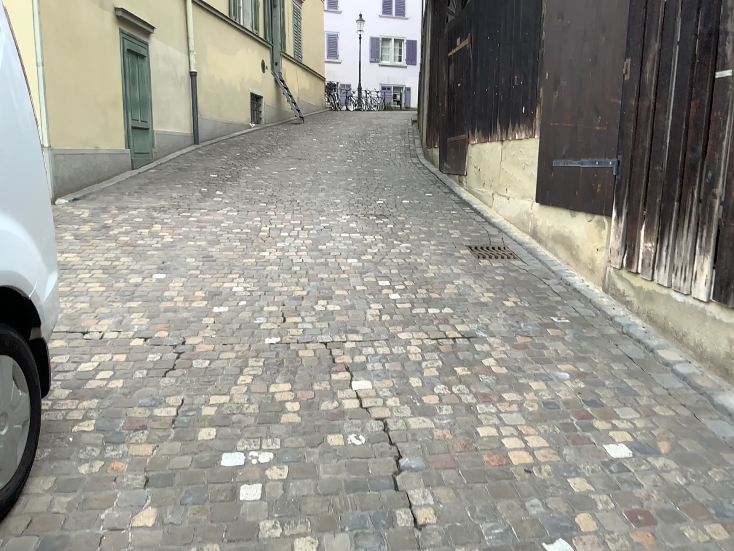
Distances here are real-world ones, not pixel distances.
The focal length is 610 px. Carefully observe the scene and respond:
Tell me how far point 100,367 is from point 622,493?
247 cm

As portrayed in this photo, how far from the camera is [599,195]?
14.4 feet

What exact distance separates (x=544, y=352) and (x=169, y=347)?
2105mm

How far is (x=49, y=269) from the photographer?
2.47m

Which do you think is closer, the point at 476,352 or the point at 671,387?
the point at 671,387

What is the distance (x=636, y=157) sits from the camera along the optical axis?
3887 mm

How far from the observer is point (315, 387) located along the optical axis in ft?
9.85

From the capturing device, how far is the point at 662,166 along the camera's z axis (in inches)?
141

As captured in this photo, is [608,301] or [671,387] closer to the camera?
[671,387]

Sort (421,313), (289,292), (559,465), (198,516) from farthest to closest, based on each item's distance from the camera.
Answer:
1. (289,292)
2. (421,313)
3. (559,465)
4. (198,516)

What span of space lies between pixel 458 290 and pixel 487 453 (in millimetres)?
2129

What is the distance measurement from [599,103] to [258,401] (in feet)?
10.7

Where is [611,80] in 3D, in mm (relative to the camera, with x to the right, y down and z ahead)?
(1737, -1358, 4238)

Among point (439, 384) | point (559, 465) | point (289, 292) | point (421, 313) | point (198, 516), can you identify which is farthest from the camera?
point (289, 292)

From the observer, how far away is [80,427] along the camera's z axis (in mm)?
2574

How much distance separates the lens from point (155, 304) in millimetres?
4055

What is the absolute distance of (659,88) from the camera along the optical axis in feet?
11.9

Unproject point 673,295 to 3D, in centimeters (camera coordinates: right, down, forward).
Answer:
(179, 11, 349)

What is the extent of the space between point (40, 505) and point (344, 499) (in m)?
1.05

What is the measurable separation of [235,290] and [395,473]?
7.84ft

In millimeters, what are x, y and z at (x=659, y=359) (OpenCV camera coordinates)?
(1670, 464, 3410)

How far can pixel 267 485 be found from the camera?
2.24m

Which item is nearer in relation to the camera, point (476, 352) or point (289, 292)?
point (476, 352)
